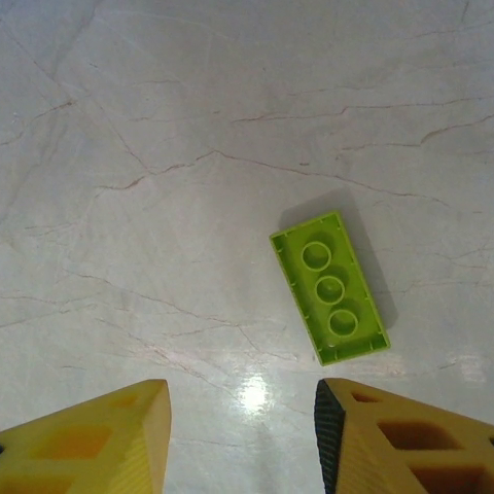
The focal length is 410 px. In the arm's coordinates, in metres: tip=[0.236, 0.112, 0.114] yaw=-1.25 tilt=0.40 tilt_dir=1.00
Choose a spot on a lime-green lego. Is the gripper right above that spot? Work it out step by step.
Lime-green lego: at (316, 254)
Going straight down, the gripper lands at: (294, 297)
Offset right in the image ≈ 0.009 m
Offset up in the image ≈ 0.019 m
Image right, in the arm's axes = (cos(yaw), sin(yaw)) = (cos(-1.25), sin(-1.25)) = (0.315, -0.949)
Image up, in the arm's axes = (-sin(yaw), cos(yaw)) = (0.949, 0.315)
Move = offset right × image right + offset up × image up = 0.009 × (0.315, -0.949) + 0.019 × (0.949, 0.315) = (0.021, -0.003) m
New position = tip + move = (0.236, 0.112) + (0.021, -0.003) = (0.257, 0.109) m
Distance to move = √(0.021² + (-0.003)²) = 0.021 m
Lined up (within 0.02 m)? 0.021 ≥ 0.02, so no
